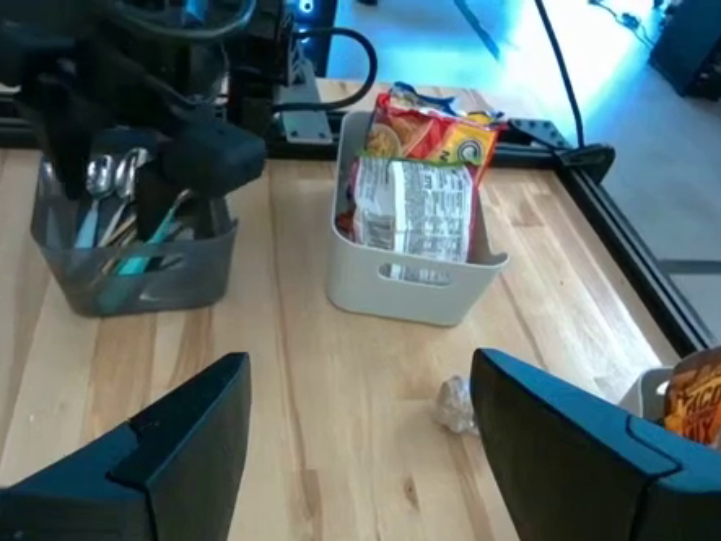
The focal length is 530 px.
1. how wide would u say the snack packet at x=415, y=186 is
93 mm
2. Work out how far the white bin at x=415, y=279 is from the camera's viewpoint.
405 mm
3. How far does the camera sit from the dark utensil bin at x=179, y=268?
381 mm
